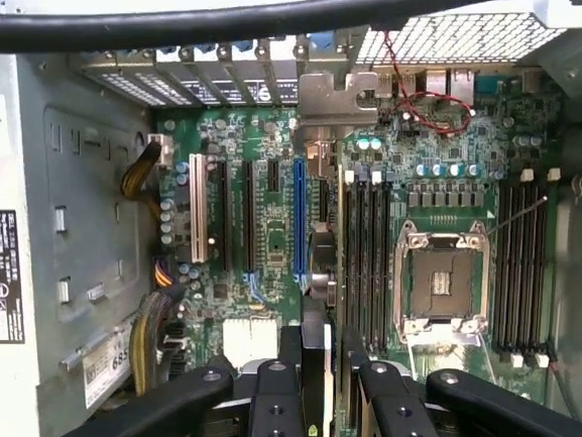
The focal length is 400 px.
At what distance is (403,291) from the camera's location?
1.059 feet

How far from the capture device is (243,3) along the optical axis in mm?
166

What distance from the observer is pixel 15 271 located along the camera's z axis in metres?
0.182

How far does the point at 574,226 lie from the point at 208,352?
0.307m

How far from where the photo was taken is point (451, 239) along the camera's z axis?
0.318 m

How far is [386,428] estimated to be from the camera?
78 mm

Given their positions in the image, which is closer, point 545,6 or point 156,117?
point 545,6

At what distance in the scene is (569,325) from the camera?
300 millimetres

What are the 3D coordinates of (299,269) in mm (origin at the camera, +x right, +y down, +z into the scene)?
(7, 42, 321)

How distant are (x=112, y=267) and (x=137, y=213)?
2.12 inches

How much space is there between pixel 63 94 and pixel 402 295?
272 mm

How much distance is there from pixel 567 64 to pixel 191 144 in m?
0.264

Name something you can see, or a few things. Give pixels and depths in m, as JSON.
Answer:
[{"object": "empty processor socket", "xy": [441, 284], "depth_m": 0.321}]

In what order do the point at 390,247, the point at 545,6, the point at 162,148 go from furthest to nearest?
the point at 390,247
the point at 162,148
the point at 545,6

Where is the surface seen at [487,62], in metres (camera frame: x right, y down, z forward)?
(0.134, -0.107, 0.273)

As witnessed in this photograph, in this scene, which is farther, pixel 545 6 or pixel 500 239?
pixel 500 239

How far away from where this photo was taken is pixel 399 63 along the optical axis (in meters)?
0.272

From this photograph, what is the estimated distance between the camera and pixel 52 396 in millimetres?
198
